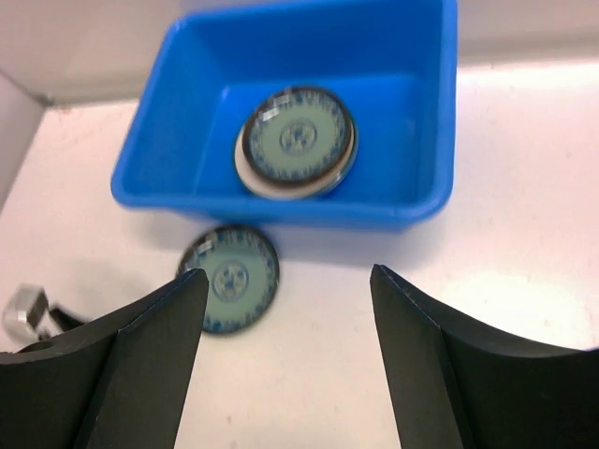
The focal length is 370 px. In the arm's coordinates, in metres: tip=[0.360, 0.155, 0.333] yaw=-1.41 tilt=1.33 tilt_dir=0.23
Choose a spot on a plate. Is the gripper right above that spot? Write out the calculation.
Plate: pixel (238, 257)
Where the gripper would land: (370, 356)
Error right in the image ~ -0.166 m
Error up in the image ~ 0.131 m
Image right, in the arm's axes = (cos(yaw), sin(yaw)) = (cos(-1.41), sin(-1.41)) = (0.160, -0.987)
Image up, in the arm's axes = (-sin(yaw), cos(yaw)) = (0.987, 0.160)
Move = error right * image right + error up * image up = -0.166 * (0.160, -0.987) + 0.131 * (0.987, 0.160) = (0.103, 0.185) m
Goal = tip + move = (0.360, 0.155) + (0.103, 0.185) = (0.463, 0.340) m
Length of the move = sqrt(0.103**2 + 0.185**2) = 0.212 m
Lined up (within 0.02 m)? 0.212 >= 0.02, so no
